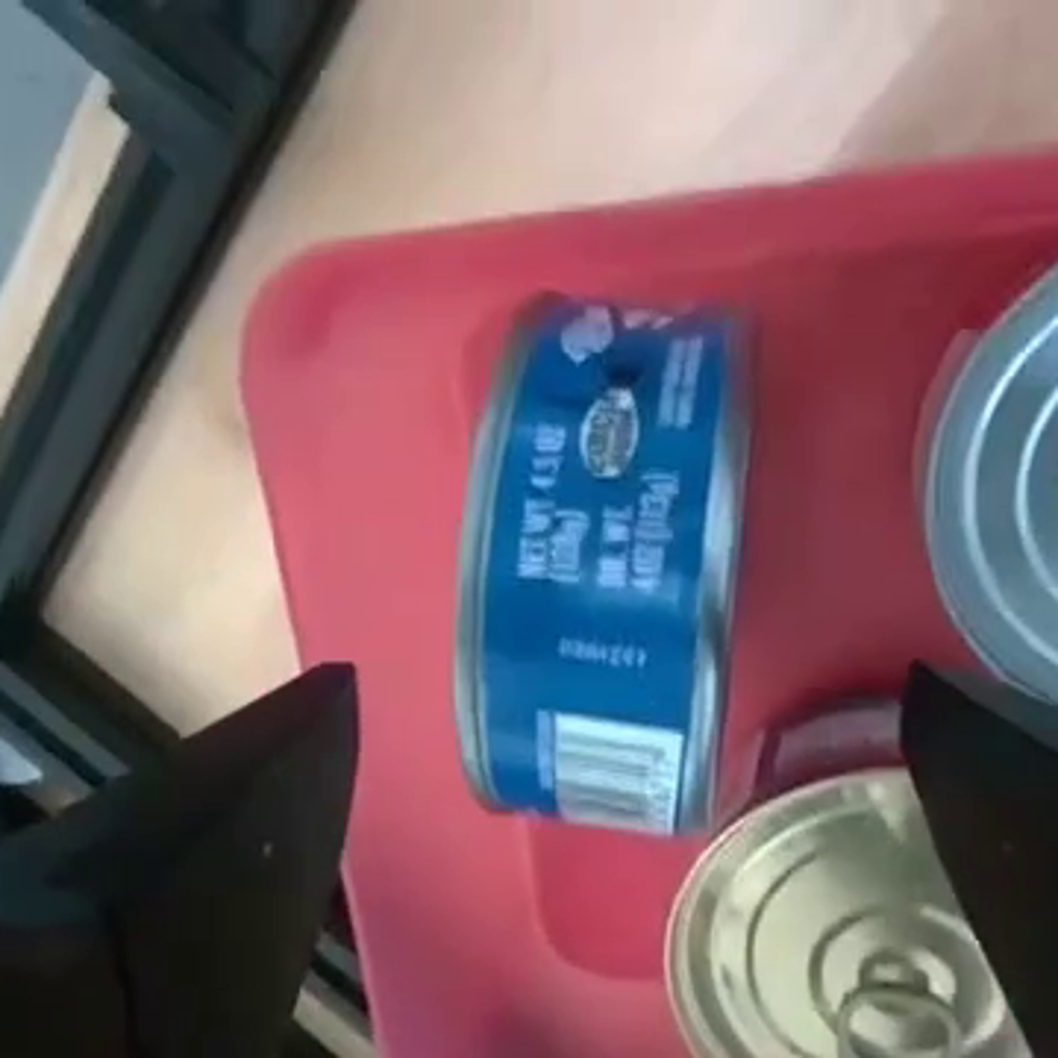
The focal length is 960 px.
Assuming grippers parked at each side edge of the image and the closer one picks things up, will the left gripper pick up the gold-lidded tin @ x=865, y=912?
No.
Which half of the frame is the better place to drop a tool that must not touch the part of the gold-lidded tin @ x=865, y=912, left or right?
Left.
